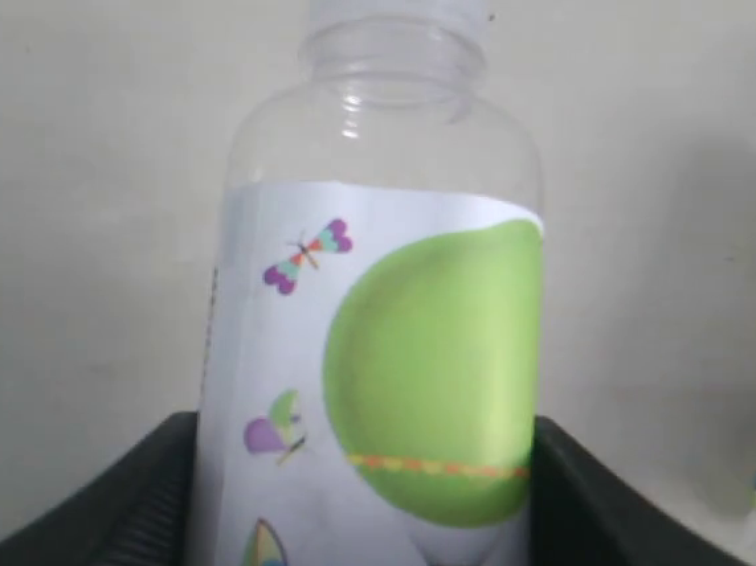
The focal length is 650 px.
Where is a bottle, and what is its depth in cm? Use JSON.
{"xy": [360, 501], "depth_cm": 9.2}
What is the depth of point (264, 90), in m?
0.226
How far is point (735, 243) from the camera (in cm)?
21.6
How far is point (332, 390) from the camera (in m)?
0.094
